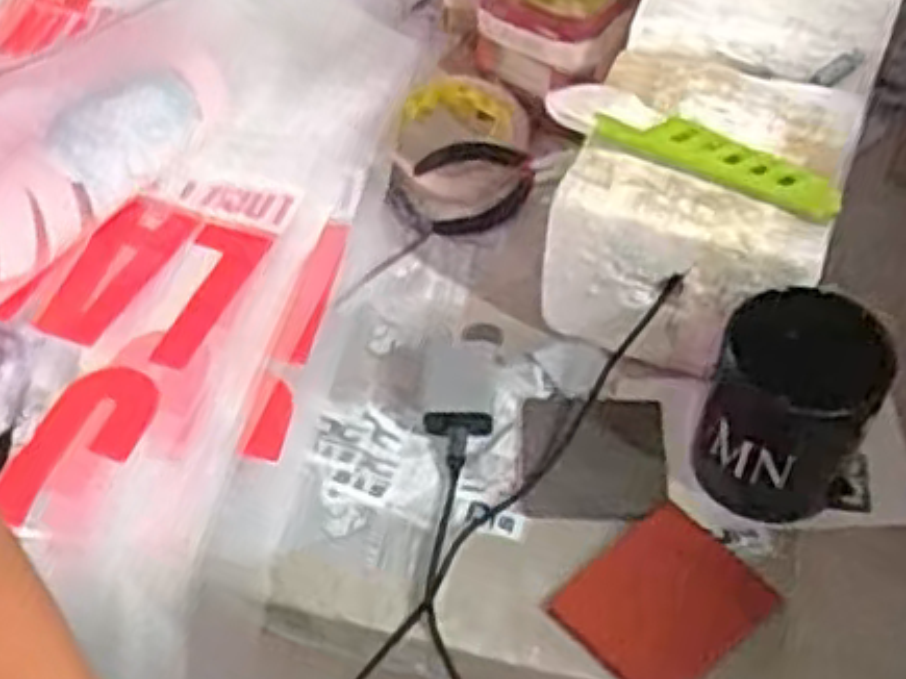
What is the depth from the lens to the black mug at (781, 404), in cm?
63.5
